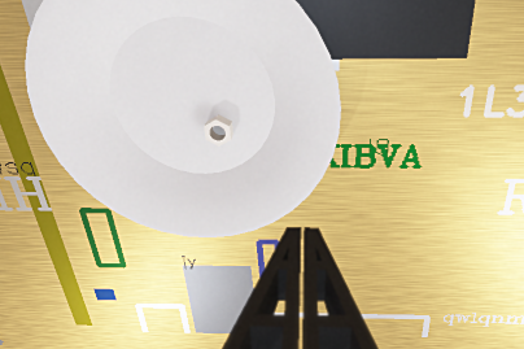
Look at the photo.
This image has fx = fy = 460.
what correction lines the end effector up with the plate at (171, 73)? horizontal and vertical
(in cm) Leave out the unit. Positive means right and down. -6.5, -0.3
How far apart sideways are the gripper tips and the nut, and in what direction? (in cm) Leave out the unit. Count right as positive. -4.6
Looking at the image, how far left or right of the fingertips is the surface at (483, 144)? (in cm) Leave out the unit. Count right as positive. 9.2
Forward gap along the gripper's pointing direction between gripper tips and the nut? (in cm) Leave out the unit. 12.1
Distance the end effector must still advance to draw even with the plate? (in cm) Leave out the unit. 12.5
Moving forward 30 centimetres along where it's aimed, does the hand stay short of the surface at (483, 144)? no
